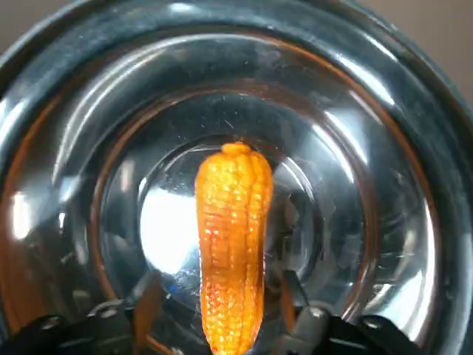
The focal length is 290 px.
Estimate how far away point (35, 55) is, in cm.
16.0
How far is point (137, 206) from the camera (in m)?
0.192
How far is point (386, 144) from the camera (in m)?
0.184
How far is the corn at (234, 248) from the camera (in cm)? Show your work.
True span ≈ 3.5 cm
Endpoints: (199, 248), (263, 248)
Apparent span = 263 − 199 = 64 px
Depth = focal length × true span / apparent span = 290 × 3.5 / 64 = 15.9 cm
